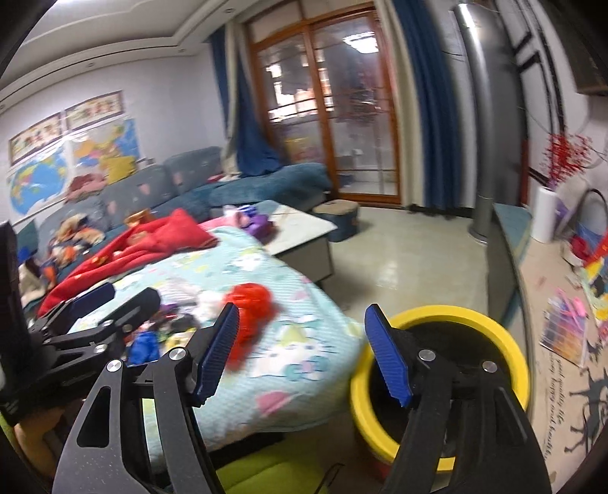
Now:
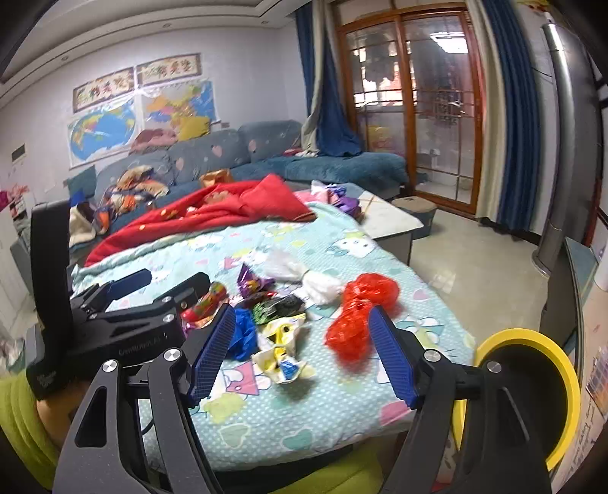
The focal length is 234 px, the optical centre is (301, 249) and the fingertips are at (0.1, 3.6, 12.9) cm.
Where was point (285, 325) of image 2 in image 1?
[177, 339]
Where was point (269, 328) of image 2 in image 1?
[168, 343]
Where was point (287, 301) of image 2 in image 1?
[179, 319]
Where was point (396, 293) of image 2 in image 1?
[268, 297]
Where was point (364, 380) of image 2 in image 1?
[238, 376]
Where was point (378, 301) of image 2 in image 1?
[248, 306]
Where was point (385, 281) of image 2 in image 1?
[255, 288]
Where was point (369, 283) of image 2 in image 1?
[241, 292]
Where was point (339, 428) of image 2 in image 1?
[225, 419]
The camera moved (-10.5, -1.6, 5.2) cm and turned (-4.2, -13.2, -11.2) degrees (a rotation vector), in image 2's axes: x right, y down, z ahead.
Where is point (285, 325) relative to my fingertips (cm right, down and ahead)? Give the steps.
Same point in image 1: (177, 339)
Lens distortion: too large to triangulate
Estimated depth: about 26.4 cm
Right of the camera: about -1.9 cm
Down from the camera: about 8.9 cm
Offset = (right, down, depth) - fingertips = (-1.9, 8.9, 26.4) - (0.1, 3.6, 12.9) = (-2.0, 5.3, 13.5) cm
If I closed now, would that point be between the fingertips? no
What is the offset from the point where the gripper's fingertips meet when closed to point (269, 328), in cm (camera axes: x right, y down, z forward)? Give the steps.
Same point in image 1: (168, 343)
Lens distortion: too large to triangulate
Estimated depth: about 27.6 cm
Right of the camera: about -4.0 cm
Down from the camera: about 9.7 cm
Offset = (right, down, depth) - fingertips = (-4.0, 9.7, 27.6) - (0.1, 3.6, 12.9) = (-4.1, 6.1, 14.7) cm
If I closed now, would that point be between the fingertips? no
